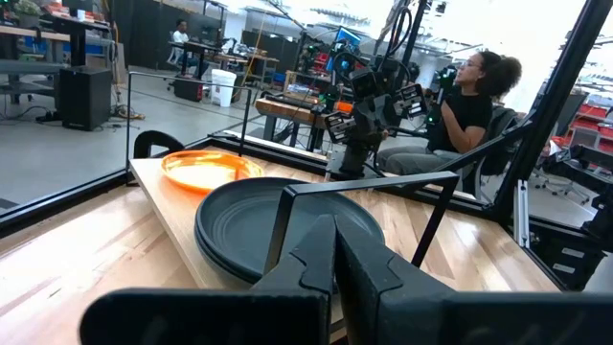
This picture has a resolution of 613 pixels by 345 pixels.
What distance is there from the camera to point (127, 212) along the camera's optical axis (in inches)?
17.31

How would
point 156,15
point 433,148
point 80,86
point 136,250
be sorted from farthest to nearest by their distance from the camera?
point 156,15, point 80,86, point 433,148, point 136,250

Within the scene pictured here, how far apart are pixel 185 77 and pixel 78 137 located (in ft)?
7.776

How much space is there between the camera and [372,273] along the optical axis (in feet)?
0.214

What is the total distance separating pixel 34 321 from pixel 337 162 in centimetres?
63.3

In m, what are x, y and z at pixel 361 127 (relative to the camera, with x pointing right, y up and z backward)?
(0.098, 0.087, -0.575)

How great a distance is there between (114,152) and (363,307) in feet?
10.986

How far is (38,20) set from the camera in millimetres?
3043

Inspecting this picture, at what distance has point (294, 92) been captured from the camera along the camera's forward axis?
2342mm

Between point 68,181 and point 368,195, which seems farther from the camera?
point 68,181

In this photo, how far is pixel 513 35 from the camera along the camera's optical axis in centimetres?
419.0

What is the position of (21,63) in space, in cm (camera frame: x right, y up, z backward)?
(-274.7, 106.4, -293.9)

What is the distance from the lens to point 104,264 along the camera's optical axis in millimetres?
338

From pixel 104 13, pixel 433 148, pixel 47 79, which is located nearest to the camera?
pixel 433 148

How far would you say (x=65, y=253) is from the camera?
1.117 ft

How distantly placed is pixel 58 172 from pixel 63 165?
134 millimetres

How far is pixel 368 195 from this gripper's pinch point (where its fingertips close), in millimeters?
621

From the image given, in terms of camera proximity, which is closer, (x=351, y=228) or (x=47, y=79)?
(x=351, y=228)

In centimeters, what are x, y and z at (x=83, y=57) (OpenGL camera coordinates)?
(-255.1, 132.7, -347.9)

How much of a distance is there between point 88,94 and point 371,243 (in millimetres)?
3865

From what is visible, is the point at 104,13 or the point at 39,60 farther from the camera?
the point at 104,13

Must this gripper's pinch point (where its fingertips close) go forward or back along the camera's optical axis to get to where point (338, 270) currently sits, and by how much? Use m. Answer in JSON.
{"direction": "back", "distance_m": 0.020}

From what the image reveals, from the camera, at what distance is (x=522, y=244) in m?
0.618

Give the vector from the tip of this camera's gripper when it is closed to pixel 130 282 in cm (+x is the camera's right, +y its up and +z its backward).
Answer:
(-19.7, -9.4, -21.3)

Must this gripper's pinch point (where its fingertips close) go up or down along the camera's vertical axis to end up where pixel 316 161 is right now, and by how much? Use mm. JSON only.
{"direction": "up", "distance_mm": 55}

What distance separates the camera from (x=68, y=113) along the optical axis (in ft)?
10.344

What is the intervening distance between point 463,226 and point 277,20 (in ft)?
16.020
